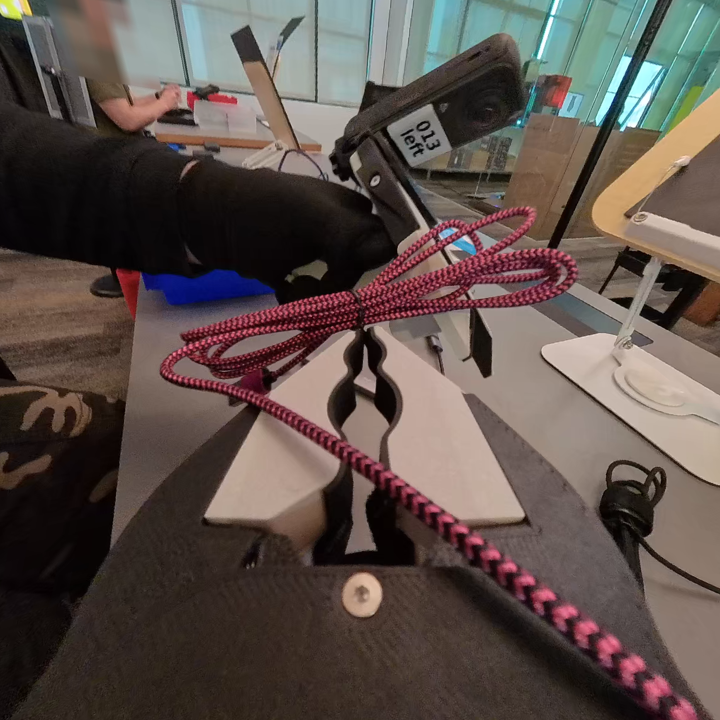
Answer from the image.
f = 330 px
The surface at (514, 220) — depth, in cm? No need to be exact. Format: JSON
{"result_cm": 338}
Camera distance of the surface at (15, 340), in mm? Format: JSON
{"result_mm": 1405}
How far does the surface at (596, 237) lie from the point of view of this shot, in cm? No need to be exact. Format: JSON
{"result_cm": 352}
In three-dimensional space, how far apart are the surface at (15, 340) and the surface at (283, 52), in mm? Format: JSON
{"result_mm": 4540}
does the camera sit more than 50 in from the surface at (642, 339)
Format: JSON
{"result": false}
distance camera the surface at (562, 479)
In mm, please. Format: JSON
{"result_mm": 70}
